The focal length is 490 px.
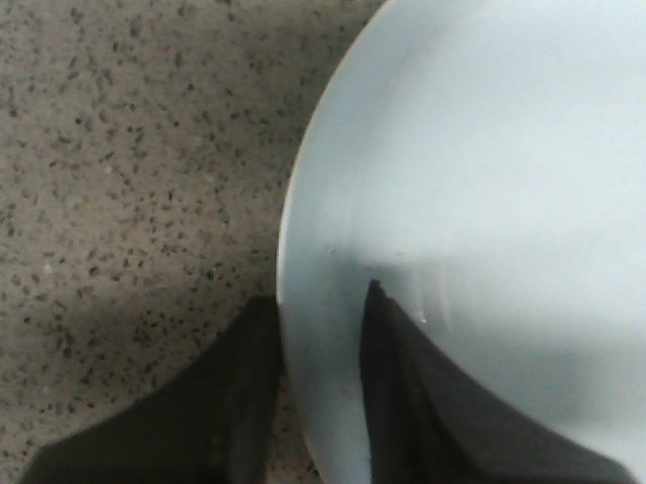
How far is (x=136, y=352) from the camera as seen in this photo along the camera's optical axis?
0.126 m

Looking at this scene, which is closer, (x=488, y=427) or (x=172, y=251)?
(x=488, y=427)

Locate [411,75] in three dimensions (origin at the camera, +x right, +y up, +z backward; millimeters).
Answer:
(22, 37, -125)

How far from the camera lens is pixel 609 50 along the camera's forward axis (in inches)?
4.94

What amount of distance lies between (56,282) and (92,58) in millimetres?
58

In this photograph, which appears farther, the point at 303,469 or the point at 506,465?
the point at 303,469

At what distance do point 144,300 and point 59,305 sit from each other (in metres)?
0.022

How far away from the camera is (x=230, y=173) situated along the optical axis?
0.127 m

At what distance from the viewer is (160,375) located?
125mm

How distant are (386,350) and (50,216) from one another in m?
0.090

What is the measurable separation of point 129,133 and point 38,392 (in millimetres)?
69

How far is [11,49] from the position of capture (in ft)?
0.420

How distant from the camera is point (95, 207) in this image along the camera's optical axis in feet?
0.416

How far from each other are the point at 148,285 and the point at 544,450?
9.6cm

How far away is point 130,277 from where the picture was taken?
0.126 metres

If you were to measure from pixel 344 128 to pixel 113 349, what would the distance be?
0.080 metres

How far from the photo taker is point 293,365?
12.0 centimetres

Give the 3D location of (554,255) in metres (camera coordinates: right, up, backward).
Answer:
(0.058, -0.009, -0.126)

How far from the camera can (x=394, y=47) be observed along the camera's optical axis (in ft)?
0.404

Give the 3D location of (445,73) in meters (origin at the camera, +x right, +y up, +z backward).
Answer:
(0.031, 0.037, -0.127)
